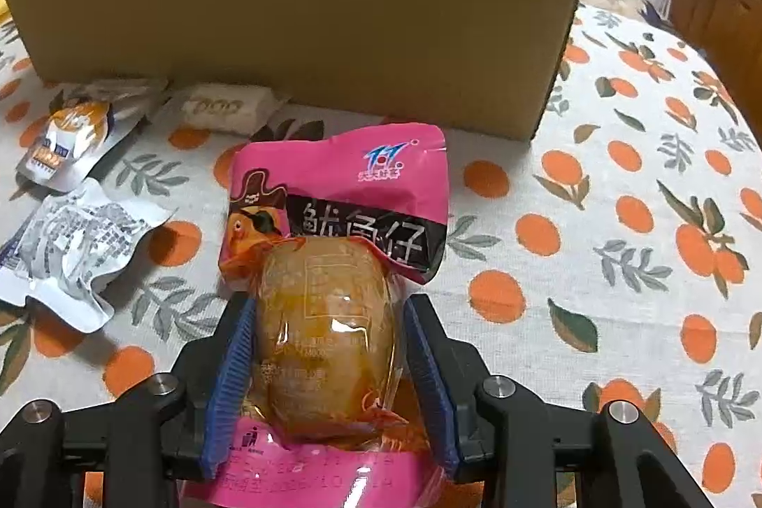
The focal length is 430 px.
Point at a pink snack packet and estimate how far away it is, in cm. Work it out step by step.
Position in the image: (375, 184)
Edges: (229, 200), (447, 203)
Size in the image = sqrt((447 - 229)^2 + (203 - 200)^2) = 218 px
Actual size ≈ 6.6 cm
Depth = focal length * actual size / size in the image = 430 * 6.6 / 218 = 13.0 cm
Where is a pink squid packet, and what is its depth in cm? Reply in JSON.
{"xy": [267, 474], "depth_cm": 7.8}
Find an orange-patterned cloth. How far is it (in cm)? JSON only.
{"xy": [624, 253], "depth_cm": 13.7}
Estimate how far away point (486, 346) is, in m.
0.120
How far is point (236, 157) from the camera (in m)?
0.141
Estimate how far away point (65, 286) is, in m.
0.120
